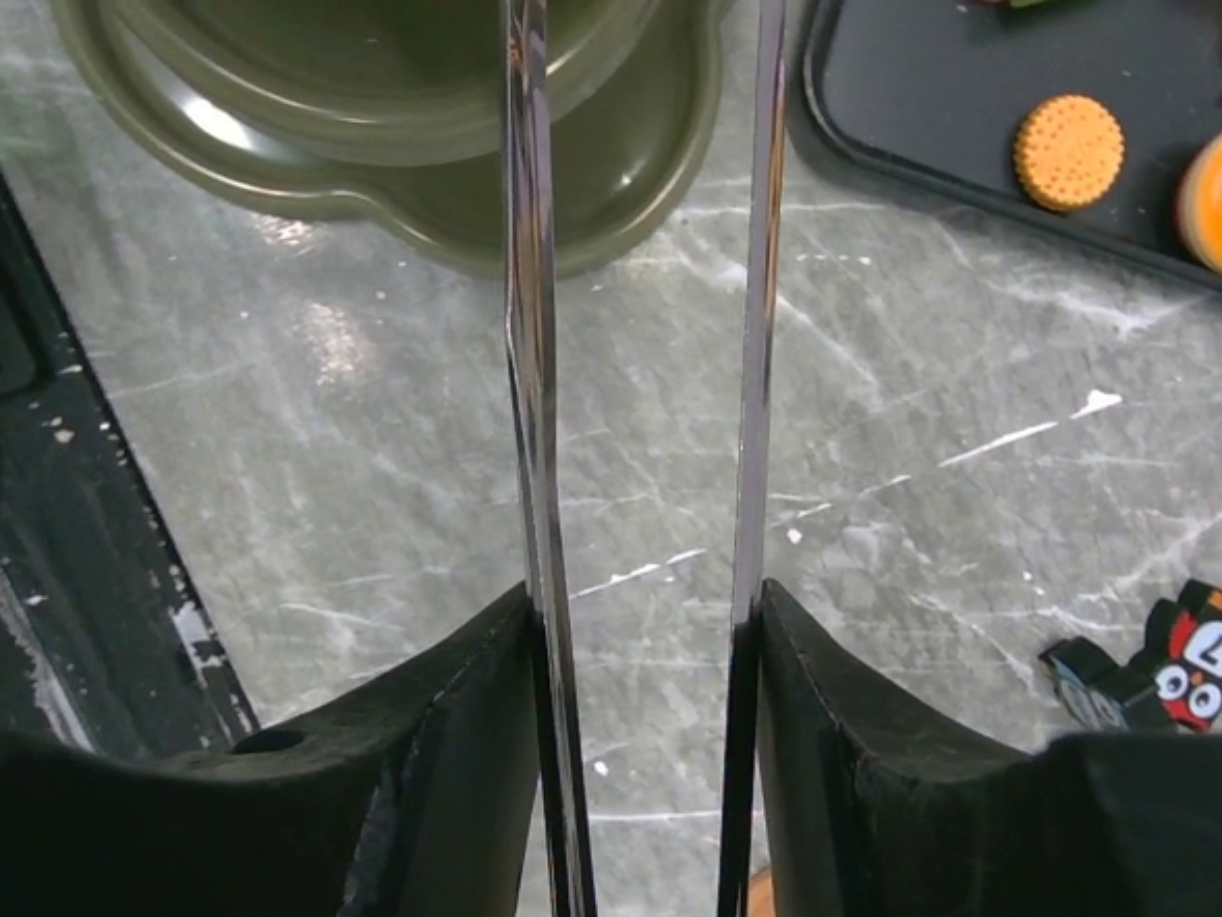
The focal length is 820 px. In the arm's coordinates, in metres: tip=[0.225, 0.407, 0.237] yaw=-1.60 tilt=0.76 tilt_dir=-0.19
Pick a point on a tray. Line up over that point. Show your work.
Tray: pixel (920, 88)
Spot straight below the gripper: (602, 474)
Offset right in the image ≈ 0.141 m
Offset up in the image ≈ 0.168 m
Image right, in the arm's axes = (cos(yaw), sin(yaw)) = (cos(-1.60), sin(-1.60)) = (-0.029, -1.000)
Image up, in the arm's axes = (-sin(yaw), cos(yaw)) = (1.000, -0.029)
Move = offset right × image right + offset up × image up = 0.141 × (-0.029, -1.000) + 0.168 × (1.000, -0.029) = (0.164, -0.146) m
New position = tip + move = (0.225, 0.407) + (0.164, -0.146) = (0.389, 0.261) m
Distance to move = √(0.164² + (-0.146)²) = 0.220 m
Lined up to begin with (within 0.02 m)? 0.220 ≥ 0.02, so no
